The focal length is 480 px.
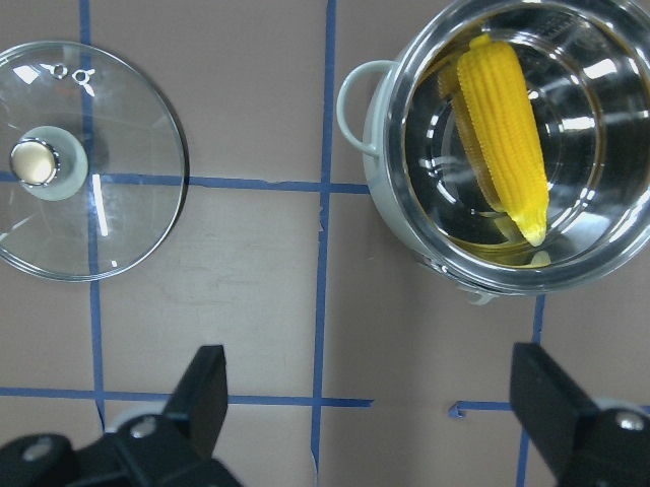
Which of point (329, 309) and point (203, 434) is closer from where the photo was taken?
point (203, 434)

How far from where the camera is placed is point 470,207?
46.5 centimetres

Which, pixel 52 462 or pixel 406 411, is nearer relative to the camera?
pixel 52 462

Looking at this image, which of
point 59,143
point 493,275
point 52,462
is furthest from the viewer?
point 59,143

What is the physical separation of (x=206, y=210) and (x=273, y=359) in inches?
6.93

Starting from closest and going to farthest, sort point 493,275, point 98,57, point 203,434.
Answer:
point 203,434 → point 493,275 → point 98,57

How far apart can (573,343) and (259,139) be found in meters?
0.405

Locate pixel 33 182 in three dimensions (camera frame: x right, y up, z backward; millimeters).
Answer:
(-265, 53, -418)

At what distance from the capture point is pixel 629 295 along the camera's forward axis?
517mm

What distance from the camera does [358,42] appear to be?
1.545ft

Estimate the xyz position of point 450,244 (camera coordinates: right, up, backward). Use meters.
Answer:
(0.092, -0.002, -0.374)

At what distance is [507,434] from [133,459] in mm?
537

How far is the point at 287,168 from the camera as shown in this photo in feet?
1.601

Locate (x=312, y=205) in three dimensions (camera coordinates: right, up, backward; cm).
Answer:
(-2.2, 3.8, -49.4)

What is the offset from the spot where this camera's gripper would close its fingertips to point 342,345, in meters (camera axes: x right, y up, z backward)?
(-0.001, -0.074, -0.358)

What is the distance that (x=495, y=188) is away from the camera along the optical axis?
1.464ft

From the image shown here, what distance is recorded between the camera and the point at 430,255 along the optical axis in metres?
0.379

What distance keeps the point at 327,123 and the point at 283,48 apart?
0.084 metres

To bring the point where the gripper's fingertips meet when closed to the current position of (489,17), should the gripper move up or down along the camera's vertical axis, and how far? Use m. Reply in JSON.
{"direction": "up", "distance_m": 0.210}

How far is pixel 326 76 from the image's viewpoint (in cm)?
47.5

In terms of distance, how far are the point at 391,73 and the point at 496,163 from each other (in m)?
0.116

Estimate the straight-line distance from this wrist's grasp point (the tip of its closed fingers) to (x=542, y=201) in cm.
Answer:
30.5

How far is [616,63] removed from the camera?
37.2 centimetres

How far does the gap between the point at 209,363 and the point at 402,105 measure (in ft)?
0.924

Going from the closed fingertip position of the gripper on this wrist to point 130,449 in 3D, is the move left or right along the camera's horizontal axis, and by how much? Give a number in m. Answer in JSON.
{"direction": "left", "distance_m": 0.051}

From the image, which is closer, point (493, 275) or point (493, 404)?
point (493, 275)

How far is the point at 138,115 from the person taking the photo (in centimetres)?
47.6
